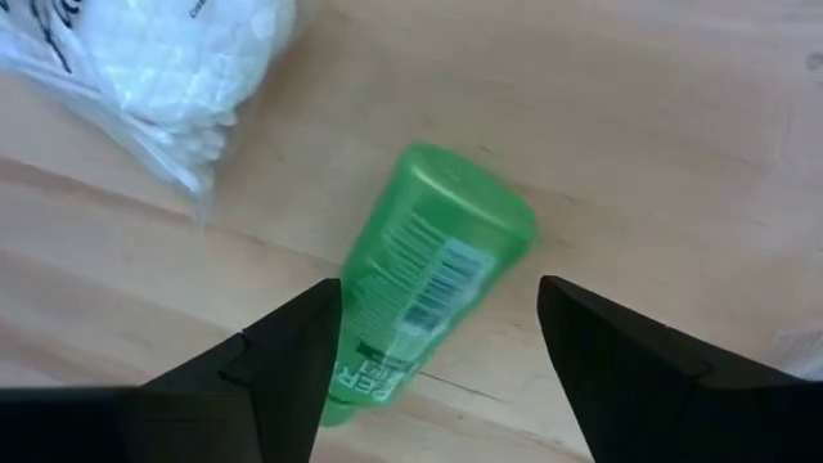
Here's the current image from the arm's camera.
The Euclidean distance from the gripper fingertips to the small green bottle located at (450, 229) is 2.6 centimetres.
